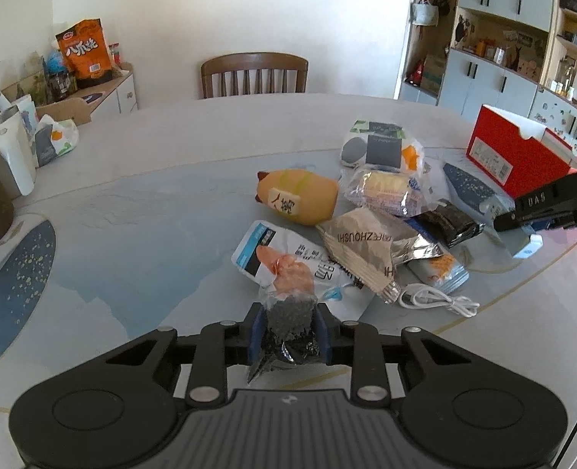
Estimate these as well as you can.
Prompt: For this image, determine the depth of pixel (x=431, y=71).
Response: The camera is 2300 millimetres from pixel (x=431, y=71).

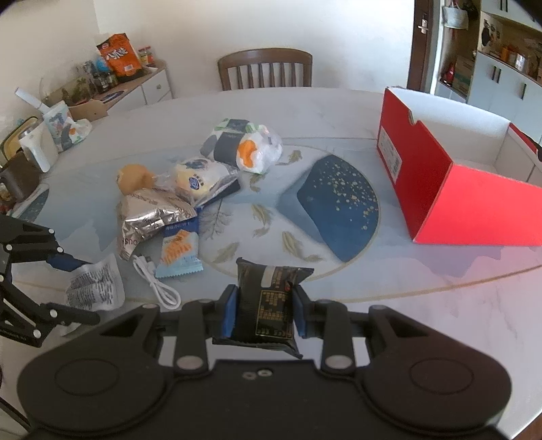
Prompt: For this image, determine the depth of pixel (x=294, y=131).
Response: The camera is 419 millimetres from pixel (x=294, y=131).

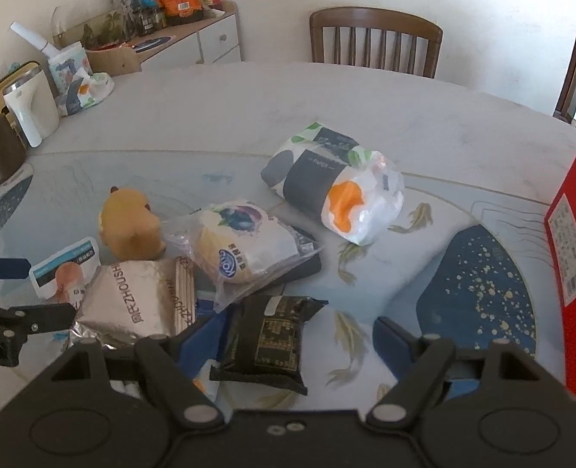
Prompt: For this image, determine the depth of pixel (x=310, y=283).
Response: The camera is 223 millimetres from pixel (x=310, y=283).

